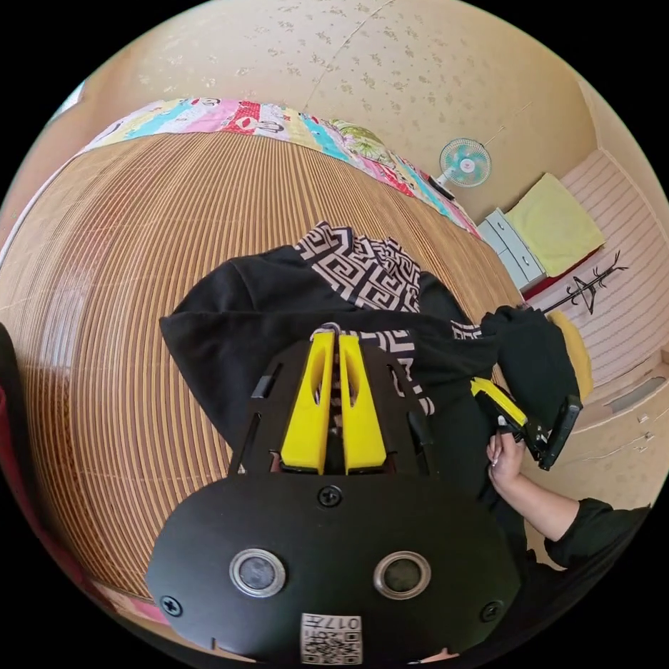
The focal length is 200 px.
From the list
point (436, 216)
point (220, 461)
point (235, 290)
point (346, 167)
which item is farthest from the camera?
point (436, 216)

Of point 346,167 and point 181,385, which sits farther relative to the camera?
point 346,167

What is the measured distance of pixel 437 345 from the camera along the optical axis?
1.006 feet

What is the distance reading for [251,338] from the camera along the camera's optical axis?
0.636 ft

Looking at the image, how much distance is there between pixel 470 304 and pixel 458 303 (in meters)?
0.106

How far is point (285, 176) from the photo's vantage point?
0.382 meters

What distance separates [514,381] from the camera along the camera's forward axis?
0.399 m

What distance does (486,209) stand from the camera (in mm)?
1768

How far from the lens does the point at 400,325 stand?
0.937 feet

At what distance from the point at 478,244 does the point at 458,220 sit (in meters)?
0.198

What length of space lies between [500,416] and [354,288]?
1.188 feet

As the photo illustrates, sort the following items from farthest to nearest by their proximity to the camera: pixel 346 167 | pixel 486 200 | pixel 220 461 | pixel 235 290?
pixel 486 200
pixel 346 167
pixel 235 290
pixel 220 461

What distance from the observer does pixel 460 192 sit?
1565mm

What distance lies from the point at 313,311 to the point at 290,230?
0.169m

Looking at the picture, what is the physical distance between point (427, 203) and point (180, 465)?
4.061 ft

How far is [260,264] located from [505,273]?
58.88 inches

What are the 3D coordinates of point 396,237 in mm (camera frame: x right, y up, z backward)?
(161, 255, -478)

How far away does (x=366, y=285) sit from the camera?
0.977 ft

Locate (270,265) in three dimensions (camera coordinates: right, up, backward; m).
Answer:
(-0.080, 0.086, -0.238)

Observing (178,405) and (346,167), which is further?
(346,167)

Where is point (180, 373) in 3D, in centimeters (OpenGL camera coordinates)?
(-14.2, -3.4, -15.3)

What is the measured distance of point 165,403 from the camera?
143mm

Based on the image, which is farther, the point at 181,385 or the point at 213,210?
the point at 213,210
